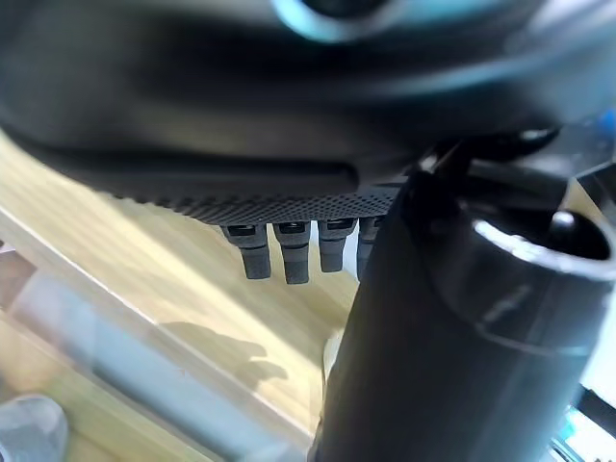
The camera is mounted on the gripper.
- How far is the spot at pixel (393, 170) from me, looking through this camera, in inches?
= 2.6
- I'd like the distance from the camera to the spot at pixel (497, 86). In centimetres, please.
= 4.9
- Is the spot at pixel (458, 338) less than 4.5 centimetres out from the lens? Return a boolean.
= False
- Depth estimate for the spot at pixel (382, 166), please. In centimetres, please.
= 6.4
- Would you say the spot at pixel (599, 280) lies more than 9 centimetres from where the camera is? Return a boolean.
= False
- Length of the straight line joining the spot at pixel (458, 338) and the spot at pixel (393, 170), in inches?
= 1.5
